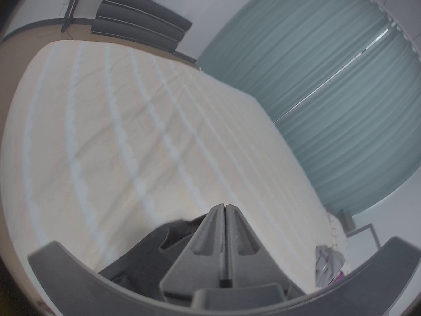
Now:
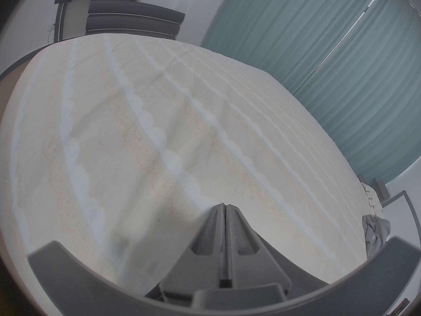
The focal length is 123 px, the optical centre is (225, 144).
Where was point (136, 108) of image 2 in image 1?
[121, 140]
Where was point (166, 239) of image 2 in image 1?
[130, 232]
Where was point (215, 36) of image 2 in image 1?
[215, 51]
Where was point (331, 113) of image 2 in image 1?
[308, 144]
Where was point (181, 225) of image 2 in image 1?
[139, 226]
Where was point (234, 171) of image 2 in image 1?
[182, 197]
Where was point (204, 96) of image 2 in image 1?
[176, 131]
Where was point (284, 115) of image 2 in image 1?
[250, 148]
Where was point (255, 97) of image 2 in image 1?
[226, 130]
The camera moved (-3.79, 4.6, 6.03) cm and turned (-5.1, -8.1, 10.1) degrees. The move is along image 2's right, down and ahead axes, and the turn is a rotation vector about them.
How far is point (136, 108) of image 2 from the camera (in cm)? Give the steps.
Match in image 1: (121, 140)
Lens distortion: too large to triangulate
Depth by eye ≈ 11.6 cm
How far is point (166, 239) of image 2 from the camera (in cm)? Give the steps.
Match in image 1: (130, 232)
Lens distortion: too large to triangulate
Depth by eye ≈ 6.8 cm
